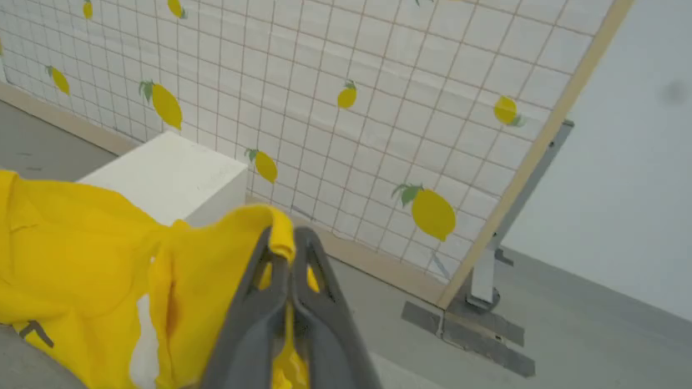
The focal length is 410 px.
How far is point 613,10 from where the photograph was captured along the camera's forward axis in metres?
0.54

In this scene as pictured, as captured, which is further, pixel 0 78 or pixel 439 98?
pixel 0 78

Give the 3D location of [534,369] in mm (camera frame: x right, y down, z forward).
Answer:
(331, 312, 791)

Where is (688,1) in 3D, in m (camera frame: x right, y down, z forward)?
(0.484, -0.276, 0.656)

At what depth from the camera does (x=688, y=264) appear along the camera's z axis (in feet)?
2.78

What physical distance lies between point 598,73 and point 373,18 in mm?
385

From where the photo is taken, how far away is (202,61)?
75.8 cm

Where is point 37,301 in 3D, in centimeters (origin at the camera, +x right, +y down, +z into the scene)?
(-18.7, 6.6, 22.3)

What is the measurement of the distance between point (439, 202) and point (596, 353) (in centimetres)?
43.6

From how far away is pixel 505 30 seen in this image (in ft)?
1.92

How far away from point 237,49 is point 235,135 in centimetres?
17.5

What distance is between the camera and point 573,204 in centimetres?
86.1

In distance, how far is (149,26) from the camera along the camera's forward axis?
757 mm

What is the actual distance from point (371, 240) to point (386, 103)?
0.28 meters

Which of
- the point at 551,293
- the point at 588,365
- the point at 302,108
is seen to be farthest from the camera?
the point at 551,293

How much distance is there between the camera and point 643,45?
0.70 metres

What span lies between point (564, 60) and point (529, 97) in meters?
0.06

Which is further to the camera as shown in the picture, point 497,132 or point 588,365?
point 588,365

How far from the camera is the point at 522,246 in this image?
0.94 meters

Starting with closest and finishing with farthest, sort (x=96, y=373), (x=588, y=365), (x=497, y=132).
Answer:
(x=96, y=373)
(x=497, y=132)
(x=588, y=365)

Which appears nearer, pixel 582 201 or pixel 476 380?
pixel 476 380

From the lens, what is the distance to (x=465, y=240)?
0.76 meters

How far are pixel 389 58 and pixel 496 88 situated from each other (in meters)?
0.16
